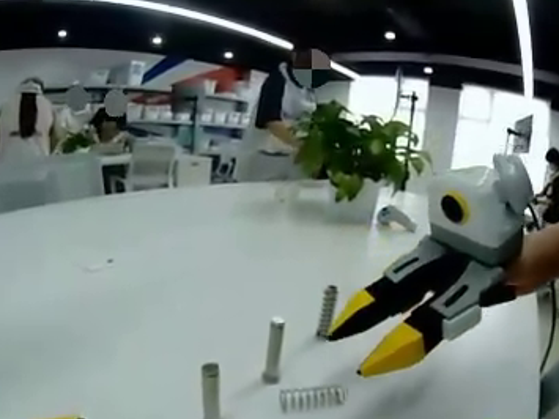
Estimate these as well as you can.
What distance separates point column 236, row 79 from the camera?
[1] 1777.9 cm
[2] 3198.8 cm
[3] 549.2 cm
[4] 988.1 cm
[3] 549.2 cm
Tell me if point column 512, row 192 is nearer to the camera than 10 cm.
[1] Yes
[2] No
[2] No
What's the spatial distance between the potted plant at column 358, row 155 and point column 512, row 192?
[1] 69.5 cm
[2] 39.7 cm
[1] 69.5 cm
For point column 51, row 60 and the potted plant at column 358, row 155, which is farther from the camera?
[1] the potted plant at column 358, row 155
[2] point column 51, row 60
[2] point column 51, row 60
